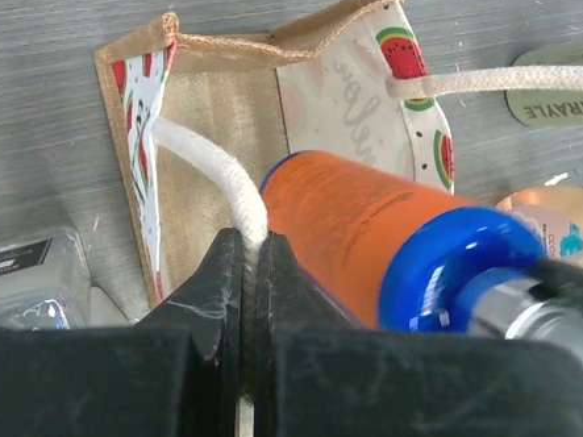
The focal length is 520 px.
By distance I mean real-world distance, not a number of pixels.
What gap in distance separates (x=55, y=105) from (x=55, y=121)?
0.011 m

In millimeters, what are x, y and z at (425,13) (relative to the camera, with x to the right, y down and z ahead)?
(112, -172, 430)

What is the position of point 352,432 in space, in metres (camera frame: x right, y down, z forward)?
(0.004, 0.013, 0.034)

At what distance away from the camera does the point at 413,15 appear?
425 mm

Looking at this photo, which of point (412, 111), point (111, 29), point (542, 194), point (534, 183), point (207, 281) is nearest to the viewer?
point (207, 281)

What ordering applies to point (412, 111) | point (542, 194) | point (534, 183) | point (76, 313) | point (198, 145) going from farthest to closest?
point (534, 183), point (542, 194), point (412, 111), point (76, 313), point (198, 145)

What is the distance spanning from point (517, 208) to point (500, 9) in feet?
0.579

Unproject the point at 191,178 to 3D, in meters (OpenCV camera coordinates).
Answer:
(-0.073, -0.029, 0.370)

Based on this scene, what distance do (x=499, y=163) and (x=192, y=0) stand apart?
30.5cm

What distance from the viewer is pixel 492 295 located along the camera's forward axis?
169mm

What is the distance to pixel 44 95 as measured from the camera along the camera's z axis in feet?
1.080

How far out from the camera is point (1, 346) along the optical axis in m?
0.033

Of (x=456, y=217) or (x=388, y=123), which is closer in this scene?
(x=456, y=217)

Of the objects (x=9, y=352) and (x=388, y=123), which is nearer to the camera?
(x=9, y=352)

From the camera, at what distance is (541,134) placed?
19.40 inches

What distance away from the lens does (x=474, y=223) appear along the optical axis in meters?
0.182

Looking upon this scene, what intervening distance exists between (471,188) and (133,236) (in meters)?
0.295

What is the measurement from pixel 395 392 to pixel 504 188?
489 millimetres

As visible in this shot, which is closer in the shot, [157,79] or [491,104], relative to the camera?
[157,79]

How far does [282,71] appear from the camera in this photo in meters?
0.375

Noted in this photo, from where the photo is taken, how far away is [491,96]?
1.529 ft

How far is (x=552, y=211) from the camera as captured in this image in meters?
0.421

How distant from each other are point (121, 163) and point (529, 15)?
38.4 centimetres
